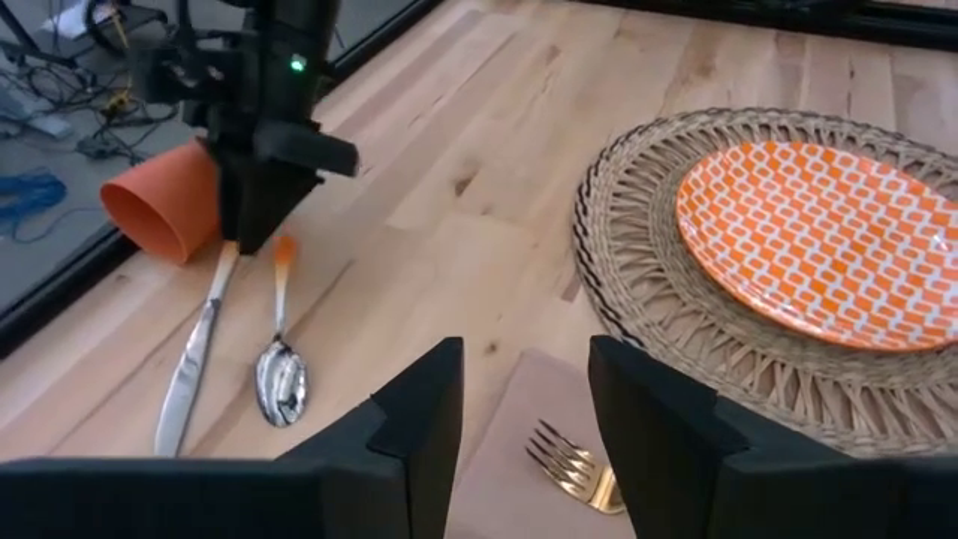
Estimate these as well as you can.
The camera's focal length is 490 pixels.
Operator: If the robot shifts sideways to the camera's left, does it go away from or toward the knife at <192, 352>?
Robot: Toward.
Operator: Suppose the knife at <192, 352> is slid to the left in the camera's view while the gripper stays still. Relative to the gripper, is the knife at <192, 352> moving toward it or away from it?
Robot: Away from it.
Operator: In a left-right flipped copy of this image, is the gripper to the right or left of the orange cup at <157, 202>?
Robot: Left.
